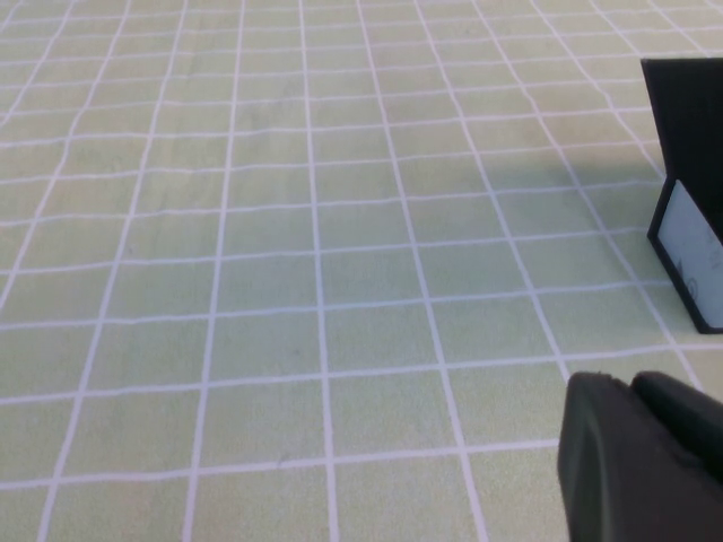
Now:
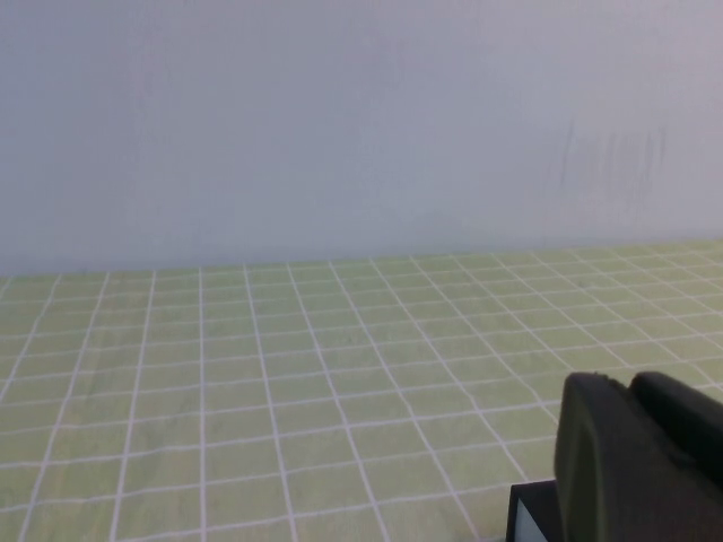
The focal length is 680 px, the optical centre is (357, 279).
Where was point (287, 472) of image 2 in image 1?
[398, 159]
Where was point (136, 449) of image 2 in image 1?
[241, 129]
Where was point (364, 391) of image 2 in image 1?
[482, 85]
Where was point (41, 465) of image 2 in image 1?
[147, 137]
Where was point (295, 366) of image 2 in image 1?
[405, 58]
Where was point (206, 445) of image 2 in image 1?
[312, 129]
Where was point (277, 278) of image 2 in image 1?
out of view
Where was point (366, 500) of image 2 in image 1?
[483, 189]
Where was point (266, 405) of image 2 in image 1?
[374, 95]
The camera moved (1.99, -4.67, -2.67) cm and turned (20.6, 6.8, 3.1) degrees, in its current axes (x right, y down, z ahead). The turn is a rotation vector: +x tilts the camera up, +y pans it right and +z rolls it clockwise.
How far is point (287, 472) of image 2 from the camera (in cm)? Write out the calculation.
Same point in image 1: (398, 159)
Lens distortion: small
Without the rotation = (398, 159) rotated by (-20.6, -6.8, -3.1) degrees = (316, 407)
Shift in y = 407 - 472 = -65 px
Pixels from centre = 407 - 279 = 128 px
Depth = (focal length · move down - pixels from centre · move ahead) / shift = (680 · (-4.67) - 128 · (-2.67)) / (-65) = (-3175.6 - (-341.76)) / (-65) = -2833.84 / (-65) = 43.6 cm
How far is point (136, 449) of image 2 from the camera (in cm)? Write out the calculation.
Same point in image 1: (241, 129)
Lens distortion: small
Without the rotation = (241, 129) rotated by (-20.6, -6.8, -3.1) degrees = (156, 385)
Shift in y = 385 - 449 = -64 px
Pixels from centre = 385 - 279 = 106 px
Depth = (focal length · move down - pixels from centre · move ahead) / shift = (680 · (-4.67) - 106 · (-2.67)) / (-64) = (-3175.6 - (-283.02)) / (-64) = -2892.58 / (-64) = 45.2 cm
